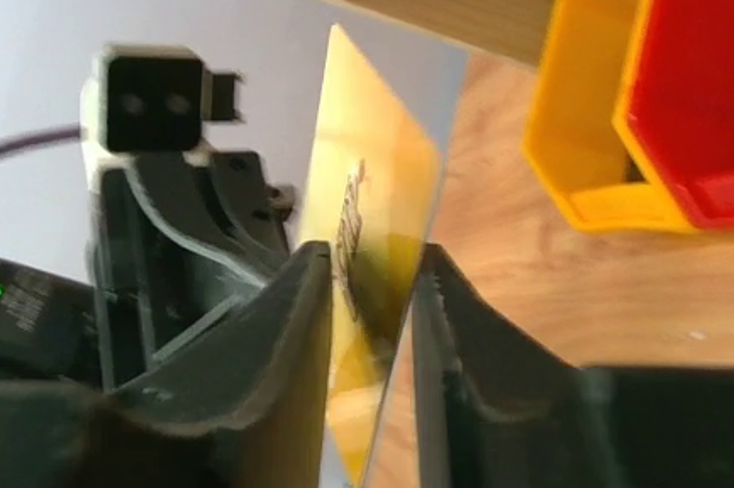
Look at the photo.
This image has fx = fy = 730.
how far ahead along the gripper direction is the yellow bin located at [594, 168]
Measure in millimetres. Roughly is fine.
213 mm
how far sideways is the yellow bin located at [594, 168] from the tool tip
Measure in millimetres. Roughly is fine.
Right by 146 mm
